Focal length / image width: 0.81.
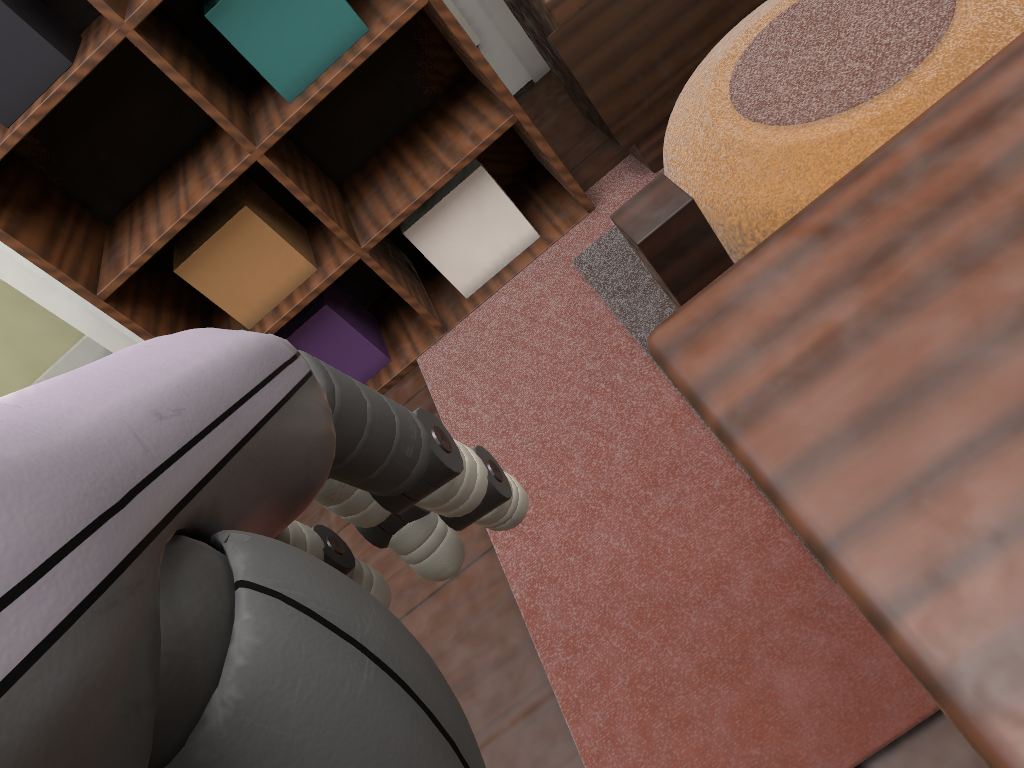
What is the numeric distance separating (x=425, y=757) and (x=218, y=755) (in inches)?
0.78

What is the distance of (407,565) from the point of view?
1.70 m

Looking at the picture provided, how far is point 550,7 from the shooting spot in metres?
1.64

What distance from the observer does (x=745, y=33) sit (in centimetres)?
152.8

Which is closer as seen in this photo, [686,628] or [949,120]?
[949,120]

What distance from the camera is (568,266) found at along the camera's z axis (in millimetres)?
1925

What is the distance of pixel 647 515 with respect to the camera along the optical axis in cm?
140.6

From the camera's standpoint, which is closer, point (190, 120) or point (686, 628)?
point (686, 628)

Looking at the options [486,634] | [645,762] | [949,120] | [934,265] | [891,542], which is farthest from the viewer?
[486,634]

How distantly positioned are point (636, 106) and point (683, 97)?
24.9cm

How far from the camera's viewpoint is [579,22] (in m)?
1.67

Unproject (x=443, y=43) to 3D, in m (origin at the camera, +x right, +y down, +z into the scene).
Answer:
(-0.166, -0.823, 2.015)

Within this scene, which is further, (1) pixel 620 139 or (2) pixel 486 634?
(1) pixel 620 139

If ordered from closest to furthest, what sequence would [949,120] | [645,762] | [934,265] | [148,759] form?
[148,759], [934,265], [949,120], [645,762]

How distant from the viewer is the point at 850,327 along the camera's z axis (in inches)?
18.98

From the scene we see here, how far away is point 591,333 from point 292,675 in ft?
5.55

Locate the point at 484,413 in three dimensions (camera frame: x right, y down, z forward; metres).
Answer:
(-0.060, 0.064, 1.804)

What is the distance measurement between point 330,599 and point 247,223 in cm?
185.4

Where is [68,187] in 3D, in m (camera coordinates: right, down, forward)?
(-1.029, -0.456, 1.934)

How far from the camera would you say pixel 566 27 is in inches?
65.69

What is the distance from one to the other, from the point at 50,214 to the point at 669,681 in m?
1.58

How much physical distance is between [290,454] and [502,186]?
2.24 m

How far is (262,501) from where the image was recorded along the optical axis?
96 mm
